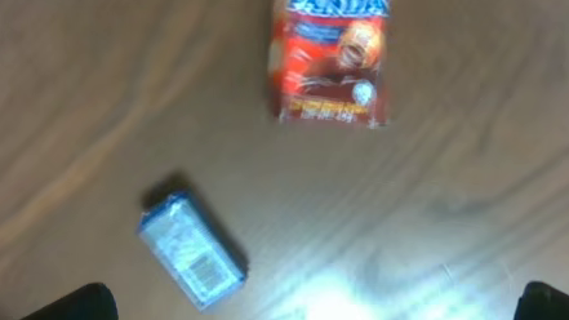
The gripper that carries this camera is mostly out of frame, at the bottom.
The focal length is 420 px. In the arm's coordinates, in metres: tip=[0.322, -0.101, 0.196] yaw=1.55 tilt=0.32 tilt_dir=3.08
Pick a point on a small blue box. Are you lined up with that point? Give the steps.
Small blue box: at (187, 248)
Going straight down, the gripper lands at: (308, 181)
Gap right in the picture: about -0.081 m
Gap up in the picture: about -0.044 m
Picture right, in the arm's axes = (cos(yaw), sin(yaw)) = (cos(1.55), sin(1.55)) = (0.021, 1.000)
Picture up, in the arm's axes = (-sin(yaw), cos(yaw)) = (-1.000, 0.021)
Move = gap right * picture right + gap up * picture up = -0.081 * (0.021, 1.000) + (-0.044) * (-1.000, 0.021) = (0.042, -0.082) m
Target = tip + move = (0.322, -0.101) + (0.042, -0.082) = (0.364, -0.183) m
Length of the move = sqrt(0.042^2 + (-0.082)^2) = 0.092 m
Lined up (within 0.02 m)? 0.092 >= 0.02, so no
